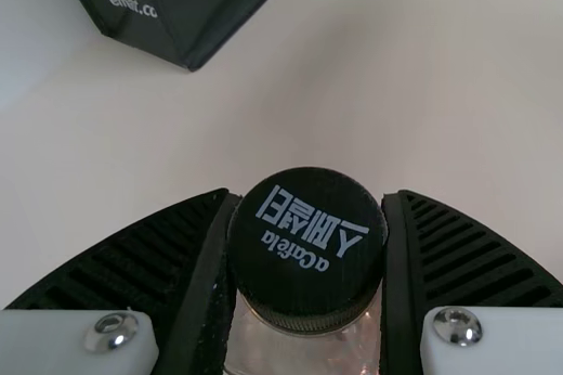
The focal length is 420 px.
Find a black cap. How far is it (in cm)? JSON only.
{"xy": [306, 235], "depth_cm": 10.2}
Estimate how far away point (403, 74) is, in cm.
40.7
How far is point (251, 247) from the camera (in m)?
0.101
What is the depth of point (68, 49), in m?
0.438
